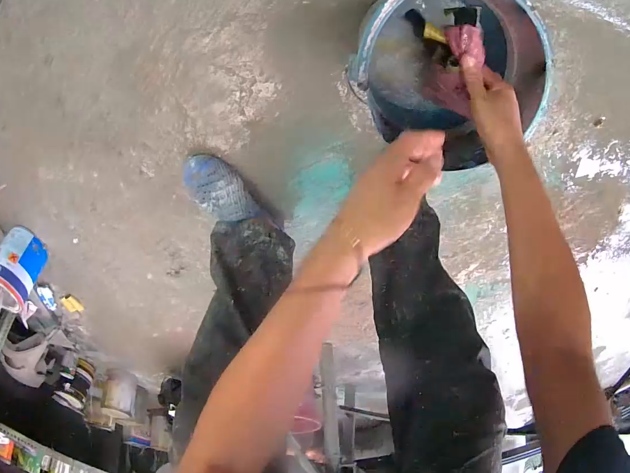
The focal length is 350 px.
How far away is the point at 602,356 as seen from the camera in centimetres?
183.9

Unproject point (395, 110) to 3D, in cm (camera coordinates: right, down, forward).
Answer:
(11.9, -18.7, 49.4)

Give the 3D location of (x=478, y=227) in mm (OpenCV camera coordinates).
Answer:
(429, -22, 855)

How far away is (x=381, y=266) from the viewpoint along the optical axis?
638 millimetres

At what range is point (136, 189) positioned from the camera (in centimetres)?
75.0

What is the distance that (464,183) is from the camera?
2.554 feet

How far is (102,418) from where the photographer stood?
4.700 ft

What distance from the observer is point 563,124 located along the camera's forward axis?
0.643 meters

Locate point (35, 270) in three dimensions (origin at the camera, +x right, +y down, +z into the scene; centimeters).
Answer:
(-87.8, 11.3, 84.5)

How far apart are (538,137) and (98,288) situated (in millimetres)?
1403

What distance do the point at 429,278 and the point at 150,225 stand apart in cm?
67.4

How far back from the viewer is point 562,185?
0.782 metres

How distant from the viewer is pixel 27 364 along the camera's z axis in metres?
1.007

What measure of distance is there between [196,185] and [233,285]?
238 millimetres

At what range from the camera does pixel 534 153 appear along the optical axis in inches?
27.70
